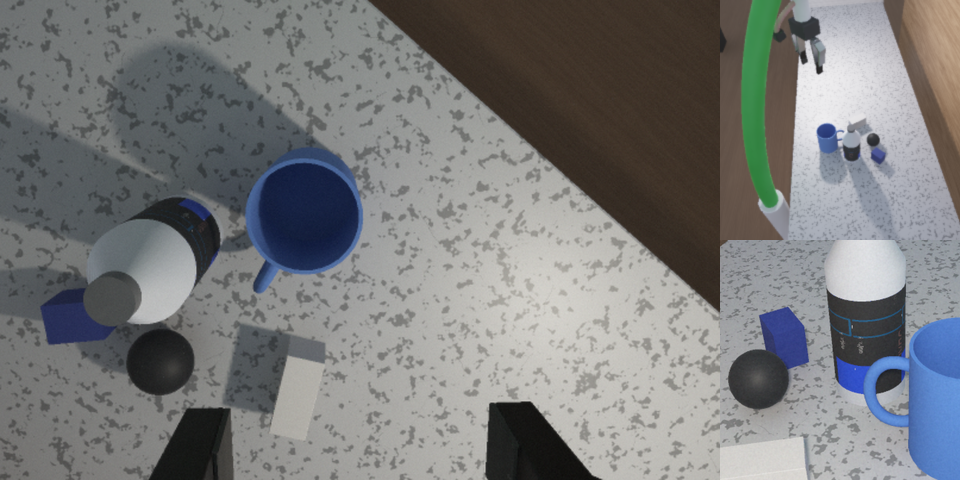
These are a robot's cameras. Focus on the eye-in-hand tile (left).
<question>In a straight line, how far is the bottle at (x=151, y=260) from the fingertips? A rough figure will do.</question>
<answer>That's about 275 mm.</answer>
<question>How long is a straight line from the fingertips to the block at (x=298, y=388)? A rough figure will do.</question>
<answer>About 388 mm from the block at (x=298, y=388).</answer>
<question>The ball at (x=160, y=361) within 800 mm of the fingers' ends?</question>
<answer>Yes</answer>
